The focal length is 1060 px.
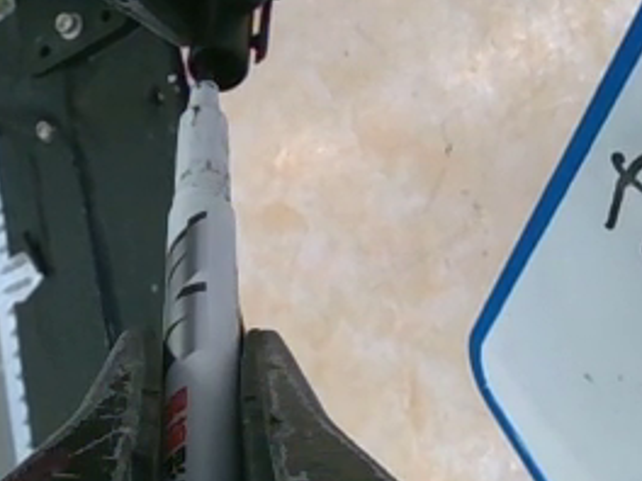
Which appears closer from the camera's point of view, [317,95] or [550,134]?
[550,134]

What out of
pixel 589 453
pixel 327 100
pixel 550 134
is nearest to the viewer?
pixel 589 453

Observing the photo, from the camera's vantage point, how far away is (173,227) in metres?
0.150

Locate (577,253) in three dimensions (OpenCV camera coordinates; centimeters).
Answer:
(6.8, 0.3, 28.6)

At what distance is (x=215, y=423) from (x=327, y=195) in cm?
32.8

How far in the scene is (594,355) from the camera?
29.4cm

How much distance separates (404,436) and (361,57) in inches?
6.12

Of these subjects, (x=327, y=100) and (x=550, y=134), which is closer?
(x=550, y=134)

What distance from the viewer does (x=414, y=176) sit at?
16.48 inches

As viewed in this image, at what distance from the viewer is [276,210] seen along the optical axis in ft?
1.466

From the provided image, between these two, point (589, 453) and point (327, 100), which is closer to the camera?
point (589, 453)

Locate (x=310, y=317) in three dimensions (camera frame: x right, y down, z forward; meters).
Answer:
(-0.005, 0.031, 0.430)

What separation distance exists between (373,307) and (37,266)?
17.7cm

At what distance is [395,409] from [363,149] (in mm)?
105

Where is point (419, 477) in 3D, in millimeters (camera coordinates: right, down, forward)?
(36, 87, 395)

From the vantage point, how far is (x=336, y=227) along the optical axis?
431 millimetres

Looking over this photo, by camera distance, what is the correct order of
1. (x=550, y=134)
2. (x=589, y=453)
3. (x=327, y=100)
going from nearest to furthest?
(x=589, y=453), (x=550, y=134), (x=327, y=100)

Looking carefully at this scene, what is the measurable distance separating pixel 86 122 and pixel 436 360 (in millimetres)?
213

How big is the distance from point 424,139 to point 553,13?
68 millimetres

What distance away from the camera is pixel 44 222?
502 millimetres

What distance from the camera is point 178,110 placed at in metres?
0.482

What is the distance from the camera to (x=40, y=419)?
47.9 cm

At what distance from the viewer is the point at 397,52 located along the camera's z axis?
1.420 feet
